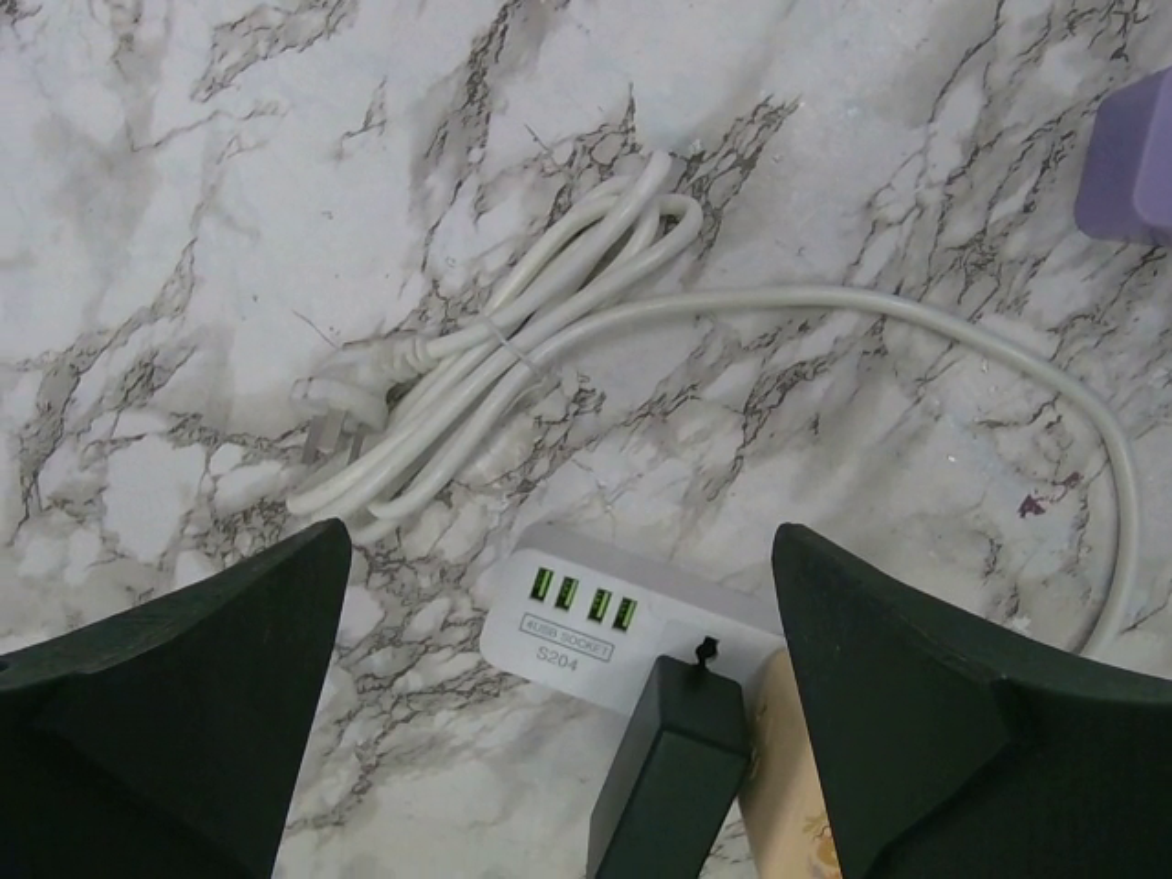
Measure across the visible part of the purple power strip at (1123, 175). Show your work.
True span: about 4.7 cm
Opposite edges: (1123, 90), (1123, 240)
Apparent span = 240 - 90 = 150 px
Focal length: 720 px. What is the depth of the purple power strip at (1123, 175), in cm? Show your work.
Distance from the camera = focal length * true span / apparent span = 720 * 4.7 / 150 = 22.6 cm
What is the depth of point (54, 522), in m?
0.302
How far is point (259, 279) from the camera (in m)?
0.277
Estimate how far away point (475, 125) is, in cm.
26.0
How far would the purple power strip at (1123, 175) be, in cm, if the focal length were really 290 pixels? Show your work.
Distance from the camera = focal length * true span / apparent span = 290 * 4.7 / 150 = 9.1 cm
